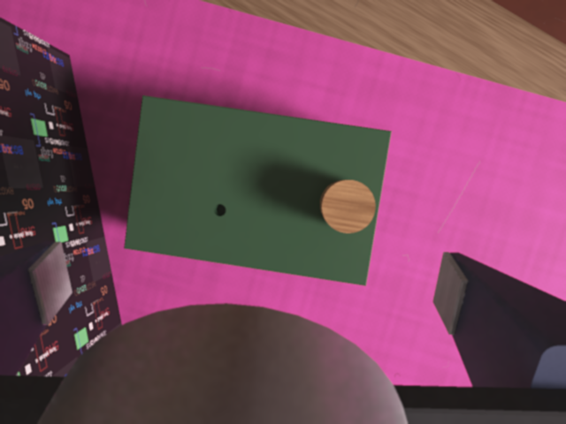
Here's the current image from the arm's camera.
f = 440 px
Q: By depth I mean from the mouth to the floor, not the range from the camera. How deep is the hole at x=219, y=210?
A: Approximately 6 mm
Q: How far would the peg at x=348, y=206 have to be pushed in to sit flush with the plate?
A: Approximately 20 mm
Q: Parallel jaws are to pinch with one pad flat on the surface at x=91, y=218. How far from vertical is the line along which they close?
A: Approximately 90°
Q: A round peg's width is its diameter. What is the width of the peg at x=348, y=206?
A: Approximately 22 mm
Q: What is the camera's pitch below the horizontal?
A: Approximately 85°
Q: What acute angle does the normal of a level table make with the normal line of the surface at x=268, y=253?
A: Approximately 0°
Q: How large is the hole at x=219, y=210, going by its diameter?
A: Approximately 6 mm
